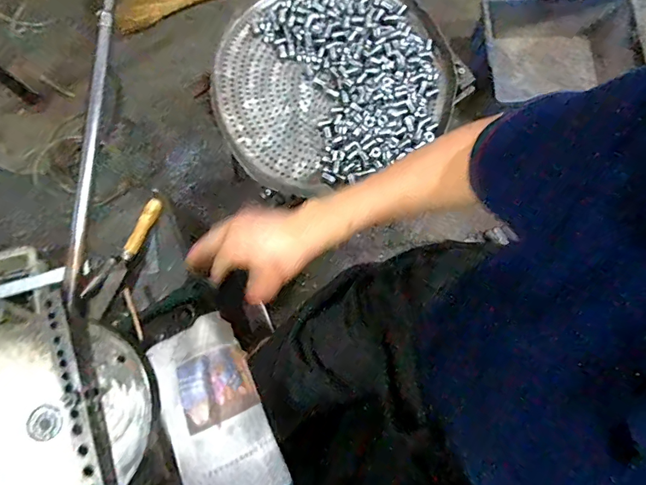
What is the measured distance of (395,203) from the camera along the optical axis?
403 mm

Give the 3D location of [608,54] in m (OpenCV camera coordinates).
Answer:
(0.951, -0.624, 1.312)

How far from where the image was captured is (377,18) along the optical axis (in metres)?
0.67

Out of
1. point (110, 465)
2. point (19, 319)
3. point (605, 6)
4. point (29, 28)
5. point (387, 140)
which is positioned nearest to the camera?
point (110, 465)

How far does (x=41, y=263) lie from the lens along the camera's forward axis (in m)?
0.54

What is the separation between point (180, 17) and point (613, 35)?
1.47 m

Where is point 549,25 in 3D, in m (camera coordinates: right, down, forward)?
(0.751, -0.717, 1.311)

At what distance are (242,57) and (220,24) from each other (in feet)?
3.42

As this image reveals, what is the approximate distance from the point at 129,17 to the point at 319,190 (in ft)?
3.90

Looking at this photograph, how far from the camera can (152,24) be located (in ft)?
4.72

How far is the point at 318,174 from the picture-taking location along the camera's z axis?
0.64 metres

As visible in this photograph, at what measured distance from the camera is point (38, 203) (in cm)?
132.7

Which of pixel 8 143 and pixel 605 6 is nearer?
pixel 605 6

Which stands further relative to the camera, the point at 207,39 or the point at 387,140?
the point at 207,39

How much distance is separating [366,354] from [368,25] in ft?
1.68

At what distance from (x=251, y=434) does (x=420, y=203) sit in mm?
353

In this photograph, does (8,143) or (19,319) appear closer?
(19,319)

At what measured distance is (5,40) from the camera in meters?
1.38

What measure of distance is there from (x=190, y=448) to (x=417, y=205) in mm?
376

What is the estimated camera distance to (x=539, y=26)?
132.4 centimetres

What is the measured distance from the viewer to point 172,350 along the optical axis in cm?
53.5

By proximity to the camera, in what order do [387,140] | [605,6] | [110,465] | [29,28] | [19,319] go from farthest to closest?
[29,28] > [605,6] > [387,140] > [19,319] > [110,465]

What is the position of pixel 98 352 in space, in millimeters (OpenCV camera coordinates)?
(-214, 105, 413)
